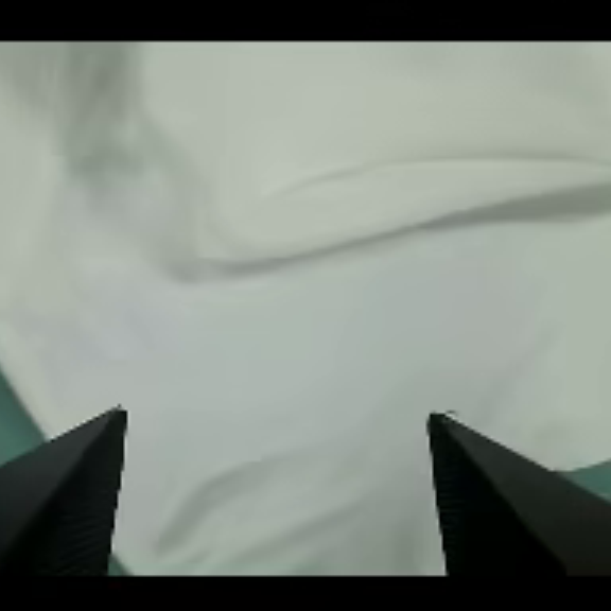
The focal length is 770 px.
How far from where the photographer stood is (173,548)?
30.4 cm

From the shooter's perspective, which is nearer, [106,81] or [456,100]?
[106,81]

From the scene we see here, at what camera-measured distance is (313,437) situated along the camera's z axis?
31.4 centimetres

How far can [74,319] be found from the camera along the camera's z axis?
0.232 metres

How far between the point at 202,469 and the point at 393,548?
0.140m

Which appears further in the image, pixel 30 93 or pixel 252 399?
pixel 252 399

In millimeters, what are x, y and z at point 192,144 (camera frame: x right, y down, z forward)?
(-33, -47, 223)

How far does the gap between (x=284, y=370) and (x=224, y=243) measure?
0.063 m

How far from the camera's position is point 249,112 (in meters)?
0.228

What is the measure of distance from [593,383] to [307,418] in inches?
7.18

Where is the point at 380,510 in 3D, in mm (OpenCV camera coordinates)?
(36, 98, 364)

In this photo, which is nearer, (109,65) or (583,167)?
(109,65)

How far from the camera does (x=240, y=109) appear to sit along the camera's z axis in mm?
226

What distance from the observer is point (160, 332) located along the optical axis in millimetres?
250

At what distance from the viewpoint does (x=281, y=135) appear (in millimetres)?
237

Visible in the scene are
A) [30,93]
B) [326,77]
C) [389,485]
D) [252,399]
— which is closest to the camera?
[30,93]

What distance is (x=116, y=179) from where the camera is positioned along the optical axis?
217 millimetres

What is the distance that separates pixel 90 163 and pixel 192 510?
0.490 ft

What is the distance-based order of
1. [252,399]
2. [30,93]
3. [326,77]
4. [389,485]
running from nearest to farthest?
[30,93] → [326,77] → [252,399] → [389,485]

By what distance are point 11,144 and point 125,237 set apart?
0.043m

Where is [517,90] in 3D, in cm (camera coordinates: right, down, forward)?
(7.6, -7.7, 27.8)

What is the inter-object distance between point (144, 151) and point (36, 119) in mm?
31

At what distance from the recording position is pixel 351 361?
303mm
